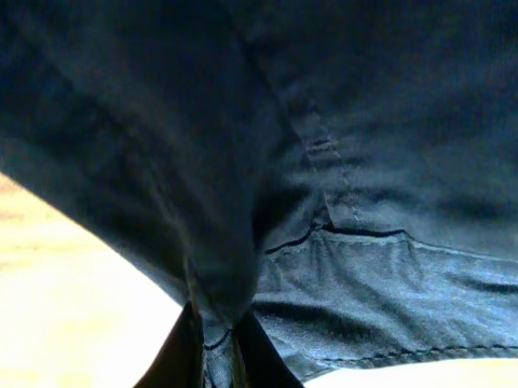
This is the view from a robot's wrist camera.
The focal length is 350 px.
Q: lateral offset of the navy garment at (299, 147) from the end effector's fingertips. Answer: right: 1.8 centimeters
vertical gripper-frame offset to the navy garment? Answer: up: 4.8 centimeters
